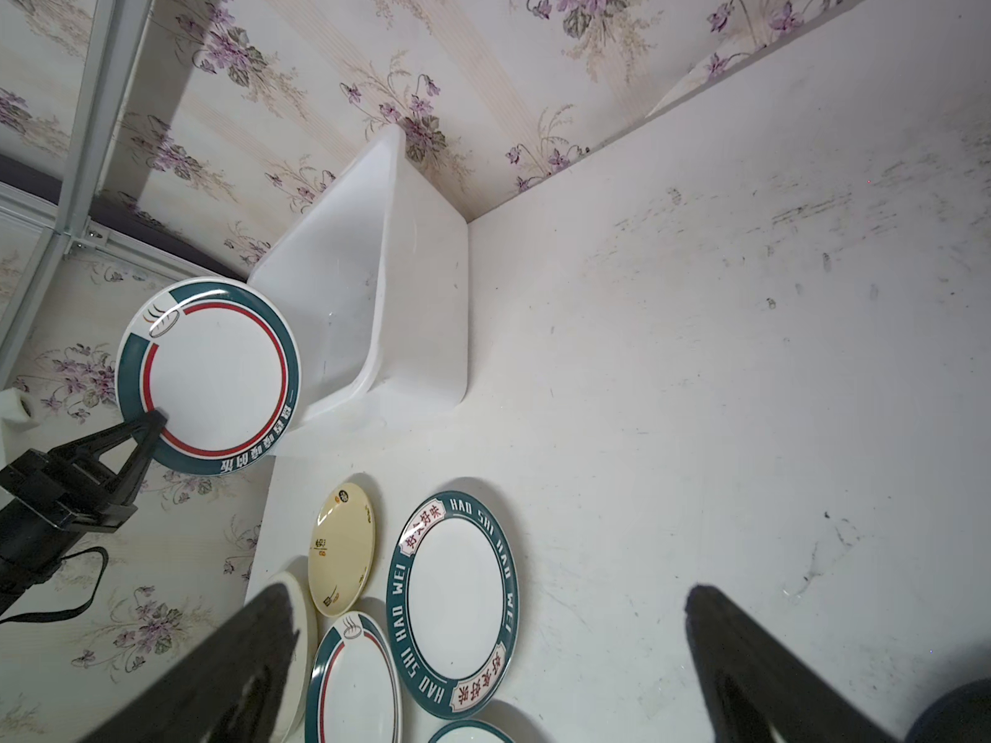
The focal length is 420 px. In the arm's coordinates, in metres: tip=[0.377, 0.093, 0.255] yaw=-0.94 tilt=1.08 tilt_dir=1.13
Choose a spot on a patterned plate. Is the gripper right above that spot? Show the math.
Patterned plate: at (207, 349)
Spot straight below the gripper: (742, 586)
Error right in the image ~ -0.380 m
Error up in the image ~ 0.191 m
Image right, in the arm's axes = (cos(yaw), sin(yaw)) = (cos(-0.94), sin(-0.94)) = (0.590, -0.808)
Image up, in the arm's axes = (-sin(yaw), cos(yaw)) = (0.808, 0.590)
Move = error right * image right + error up * image up = -0.380 * (0.590, -0.808) + 0.191 * (0.808, 0.590) = (-0.070, 0.420) m
New position = tip + move = (0.377, 0.093) + (-0.070, 0.420) = (0.307, 0.513) m
Length of the move = sqrt((-0.070)**2 + 0.420**2) = 0.426 m
Lined up (within 0.02 m)? 0.426 >= 0.02, so no
